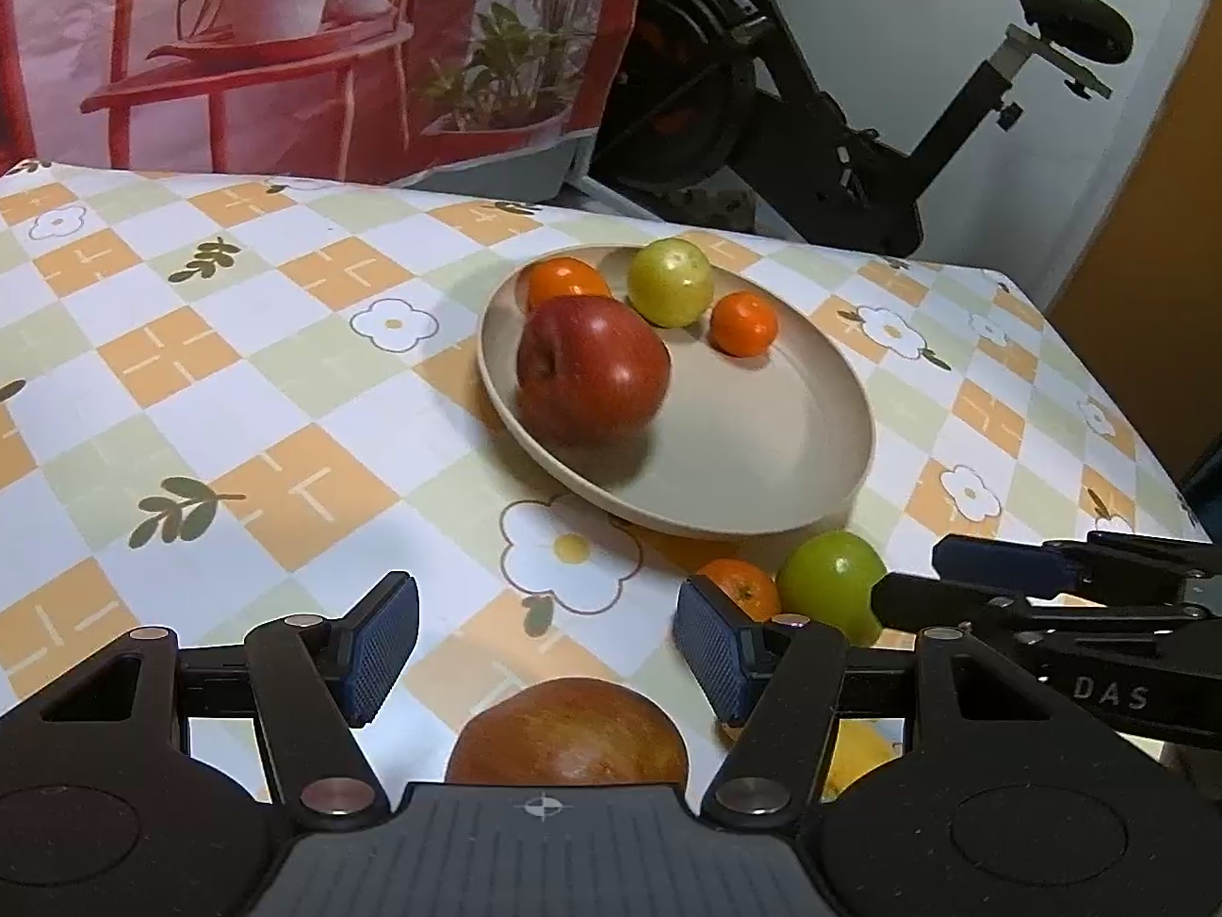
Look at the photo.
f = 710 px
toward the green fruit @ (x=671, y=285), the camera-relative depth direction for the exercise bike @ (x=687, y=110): closer
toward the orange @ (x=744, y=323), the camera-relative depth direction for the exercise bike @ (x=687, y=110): closer
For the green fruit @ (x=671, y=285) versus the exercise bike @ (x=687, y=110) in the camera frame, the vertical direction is down.
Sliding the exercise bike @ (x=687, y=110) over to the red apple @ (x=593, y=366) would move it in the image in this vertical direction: down.
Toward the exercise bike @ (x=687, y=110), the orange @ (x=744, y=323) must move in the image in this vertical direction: up.
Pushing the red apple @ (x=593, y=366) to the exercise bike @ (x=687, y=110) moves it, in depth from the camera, farther
